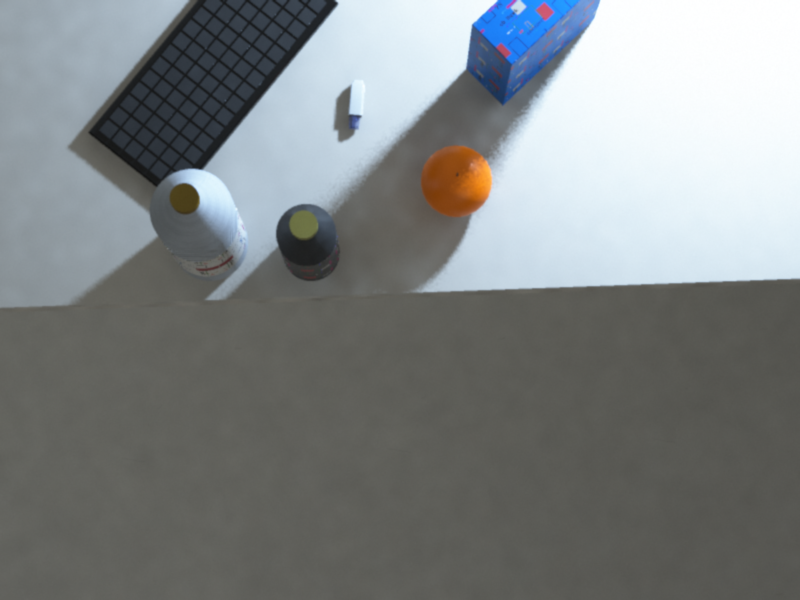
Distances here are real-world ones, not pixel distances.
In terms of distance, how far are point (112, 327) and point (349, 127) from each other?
2.958ft

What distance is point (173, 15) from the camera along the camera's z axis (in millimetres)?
2590

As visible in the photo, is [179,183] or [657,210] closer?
[179,183]

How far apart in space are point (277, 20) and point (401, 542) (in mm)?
1016

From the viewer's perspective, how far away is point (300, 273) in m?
2.497

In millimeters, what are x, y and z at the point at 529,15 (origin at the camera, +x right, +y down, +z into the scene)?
(139, -306, 2377)

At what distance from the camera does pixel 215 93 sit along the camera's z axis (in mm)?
2561

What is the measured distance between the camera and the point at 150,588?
3.296 metres

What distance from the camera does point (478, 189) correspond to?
249.7 centimetres

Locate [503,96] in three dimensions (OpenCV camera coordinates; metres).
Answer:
(0.119, -0.233, 2.532)

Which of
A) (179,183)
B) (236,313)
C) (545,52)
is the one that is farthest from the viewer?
(236,313)

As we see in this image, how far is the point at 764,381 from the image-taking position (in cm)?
333.5

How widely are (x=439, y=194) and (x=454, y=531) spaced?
935 millimetres

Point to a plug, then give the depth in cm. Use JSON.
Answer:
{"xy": [356, 103], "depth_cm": 256.2}

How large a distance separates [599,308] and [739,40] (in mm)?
831

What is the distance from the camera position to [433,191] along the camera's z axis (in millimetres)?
2500

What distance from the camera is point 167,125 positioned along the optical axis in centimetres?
255.6
